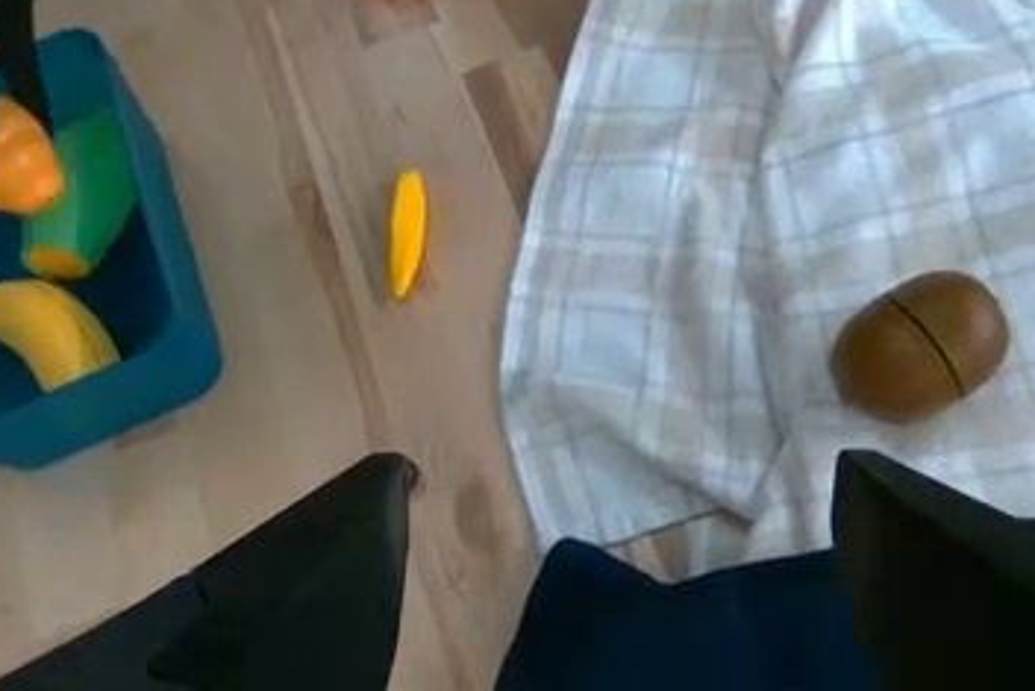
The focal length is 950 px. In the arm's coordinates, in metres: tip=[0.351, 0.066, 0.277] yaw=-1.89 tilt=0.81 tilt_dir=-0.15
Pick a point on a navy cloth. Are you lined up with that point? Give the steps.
Navy cloth: pixel (695, 680)
Going straight down, the gripper lands at: (692, 675)
Gap right in the picture ≈ 0.002 m
Gap up in the picture ≈ -0.002 m
Picture right, in the arm's axes = (cos(yaw), sin(yaw)) = (cos(-1.89), sin(-1.89)) = (-0.314, -0.949)
Picture up, in the arm's axes = (-sin(yaw), cos(yaw)) = (0.949, -0.314)
Move = gap right · picture right + gap up · picture up = 0.002 · (-0.314, -0.949) + (-0.002) · (0.949, -0.314) = (-0.003, -0.001) m
Target = tip + move = (0.351, 0.066) + (-0.003, -0.001) = (0.348, 0.065) m
Length of the move = √((-0.003)² + (-0.001)²) = 0.003 m
Lined up (within 0.02 m)? 0.003 < 0.02, so yes
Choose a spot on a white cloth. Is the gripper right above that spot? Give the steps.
White cloth: pixel (827, 136)
Going straight down, the gripper lands at: (692, 675)
Gap right in the picture ≈ 0.074 m
Gap up in the picture ≈ 0.230 m
Picture right, in the arm's axes = (cos(yaw), sin(yaw)) = (cos(-1.89), sin(-1.89)) = (-0.314, -0.949)
Picture up, in the arm's axes = (-sin(yaw), cos(yaw)) = (0.949, -0.314)
Move = gap right · picture right + gap up · picture up = 0.074 · (-0.314, -0.949) + 0.230 · (0.949, -0.314) = (0.195, -0.142) m
Target = tip + move = (0.351, 0.066) + (0.195, -0.142) = (0.546, -0.076) m
Length of the move = √(0.195² + (-0.142)²) = 0.241 m
Lined up (within 0.02 m)? 0.241 ≥ 0.02, so no
